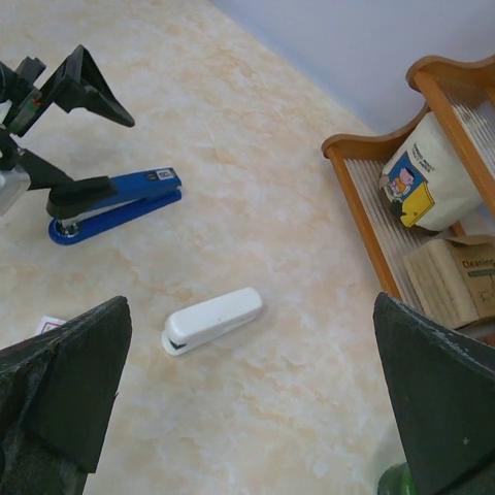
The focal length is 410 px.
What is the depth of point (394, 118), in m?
0.648
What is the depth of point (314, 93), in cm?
66.8
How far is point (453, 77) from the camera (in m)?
0.479
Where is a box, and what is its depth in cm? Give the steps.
Location: (468, 281)
Edges: (458, 237), (483, 322)
Apparent size = √((483 - 458)² + (322 - 237)²) = 89 px
True size ≈ 9.8 cm
Distance = focal length · true size / apparent size = 410 · 9.8 / 89 = 45.1 cm
